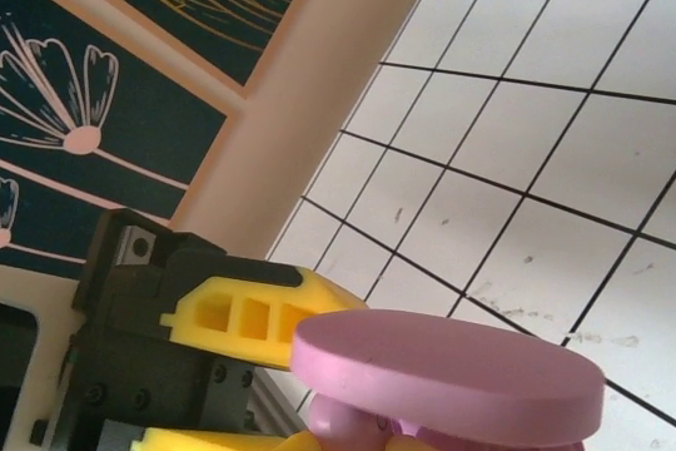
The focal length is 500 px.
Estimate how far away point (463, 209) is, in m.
0.462
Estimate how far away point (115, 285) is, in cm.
14.1
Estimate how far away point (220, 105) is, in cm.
63.5
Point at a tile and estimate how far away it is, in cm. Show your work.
Pixel: (619, 152)
Edges: (583, 211), (650, 102)
Size in the image = √((650 - 583)² + (211 - 102)²) = 128 px
Real size ≈ 9.5 cm
Distance = focal length · real size / size in the image = 500 · 9.5 / 128 = 37.1 cm
